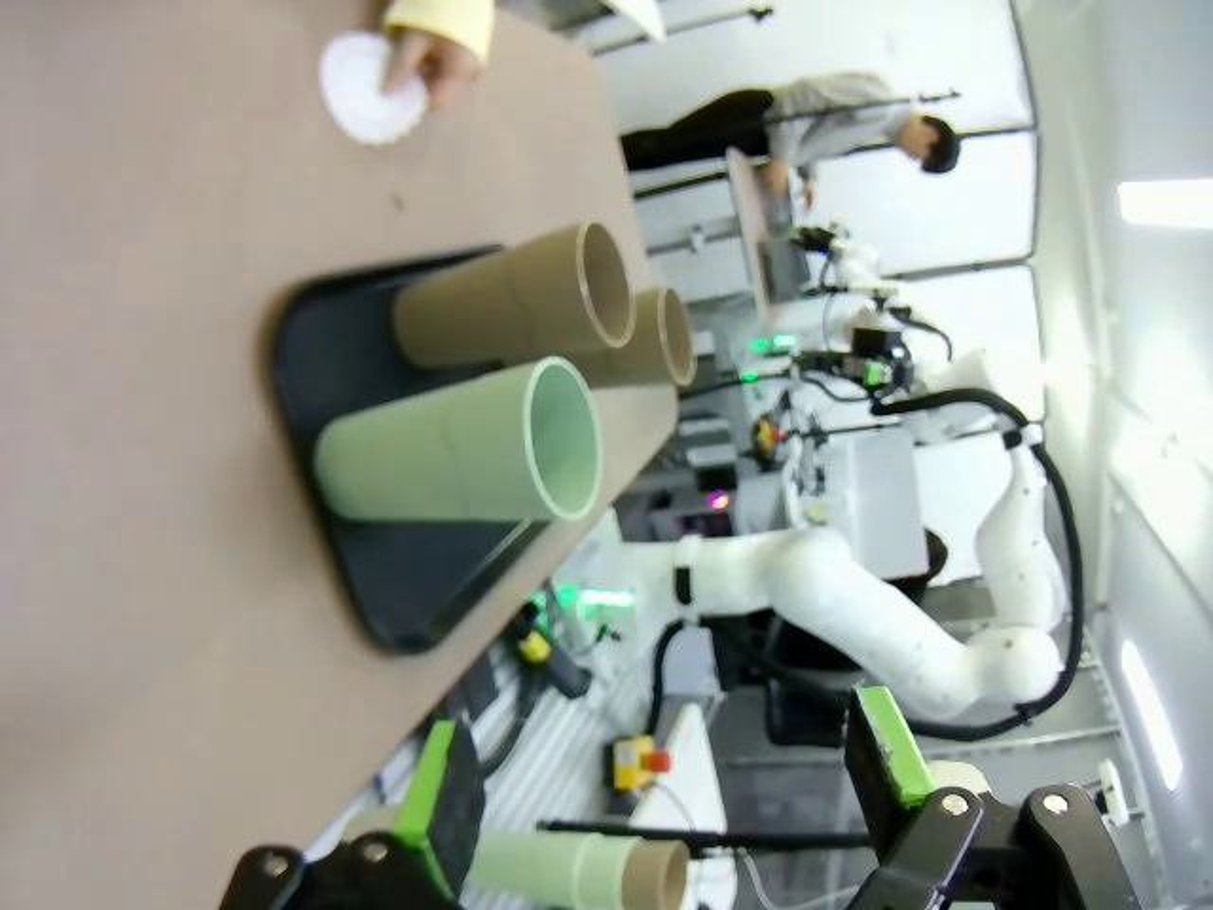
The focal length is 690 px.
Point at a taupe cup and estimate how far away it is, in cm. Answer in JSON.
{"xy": [537, 298], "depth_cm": 41.8}
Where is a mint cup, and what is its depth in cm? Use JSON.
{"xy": [499, 446], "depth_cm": 33.0}
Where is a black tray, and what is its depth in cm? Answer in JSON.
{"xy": [414, 577], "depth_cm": 47.4}
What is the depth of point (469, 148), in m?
0.589
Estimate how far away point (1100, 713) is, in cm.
279.8
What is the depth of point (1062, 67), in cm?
278.0
